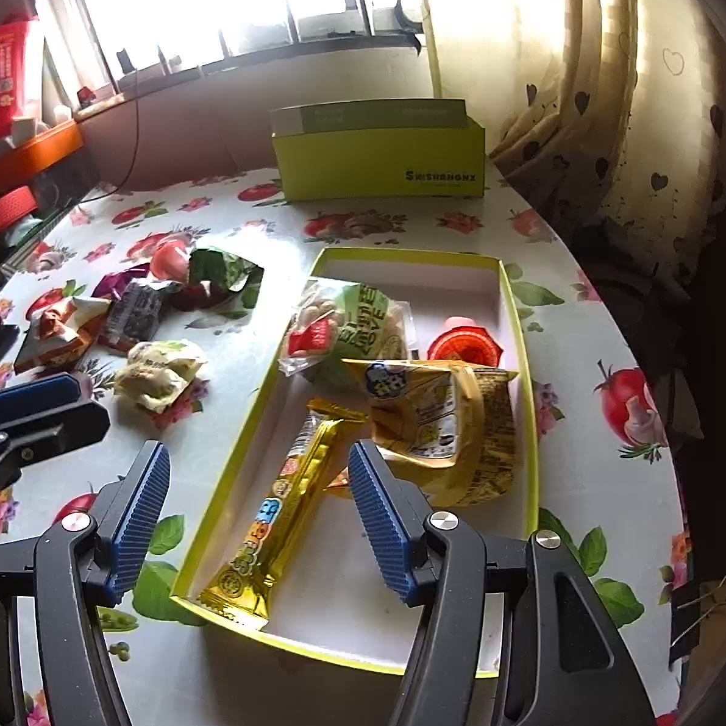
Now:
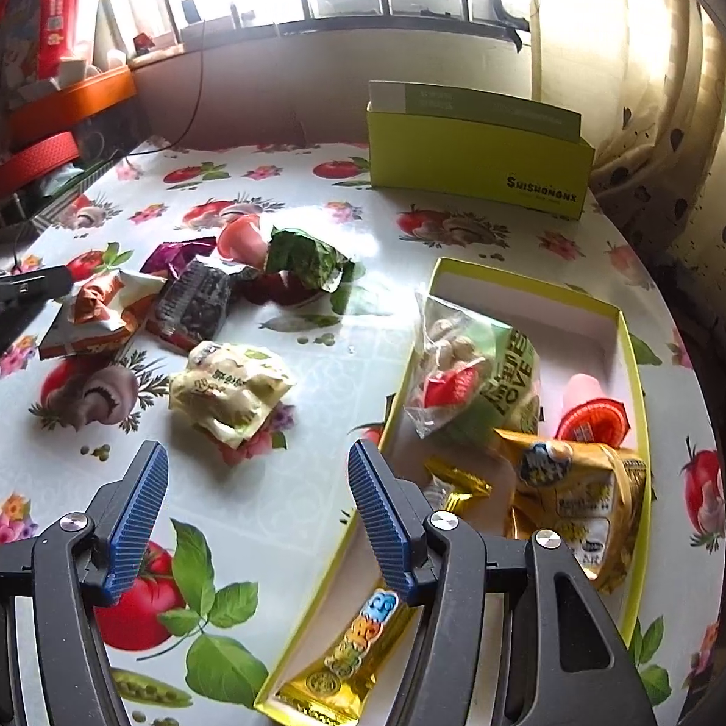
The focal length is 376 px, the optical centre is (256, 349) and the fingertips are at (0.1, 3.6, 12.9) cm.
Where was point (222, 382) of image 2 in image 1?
[150, 367]
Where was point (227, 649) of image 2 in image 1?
[162, 572]
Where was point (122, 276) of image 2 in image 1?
[75, 301]
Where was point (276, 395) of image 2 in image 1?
[191, 372]
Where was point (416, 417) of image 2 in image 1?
[284, 363]
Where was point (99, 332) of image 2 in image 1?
[59, 344]
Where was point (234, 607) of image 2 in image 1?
[166, 536]
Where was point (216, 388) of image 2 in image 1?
[145, 372]
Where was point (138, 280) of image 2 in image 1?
[89, 303]
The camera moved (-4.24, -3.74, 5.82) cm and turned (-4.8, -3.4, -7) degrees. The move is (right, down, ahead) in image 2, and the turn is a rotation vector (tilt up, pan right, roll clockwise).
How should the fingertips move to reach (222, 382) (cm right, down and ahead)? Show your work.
In image 1: (150, 367)
Lens distortion: small
With the camera's turn undone = (150, 367) rotated by (4.8, 3.4, 7) degrees = (174, 324)
Shift in y = 324 - 382 = -58 px
Pixels from centre = 324 - 349 = -25 px
Depth = (focal length · move down - pixels from centre · move ahead) / shift = (376 · (-3.74) - (-25) · 5.82) / (-58) = (-1406.24 - (-145.5)) / (-58) = -1260.74 / (-58) = 21.7 cm
Right of the camera = (x - centre x) · depth / focal length = (222 - 256) · 21.7 / 376 = -2.0 cm
Down from the camera = (y - centre y) · depth / focal length = (382 - 349) · 21.7 / 376 = 1.9 cm
Offset = (right, down, depth) - fingertips = (-2.0, 1.9, 21.7) - (0.1, 3.6, 12.9) = (-2.1, -1.7, 8.8) cm
Between the fingers? no
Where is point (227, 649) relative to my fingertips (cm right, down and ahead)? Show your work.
In image 1: (162, 572)
Lens distortion: too large to triangulate
Depth by eye ≈ 13.5 cm
Right of the camera ≈ -1.4 cm
Down from the camera ≈ 14.1 cm
Offset = (right, down, depth) - fingertips = (-1.4, 14.1, 13.5) - (0.1, 3.6, 12.9) = (-1.5, 10.5, 0.6) cm
Between the fingers? no
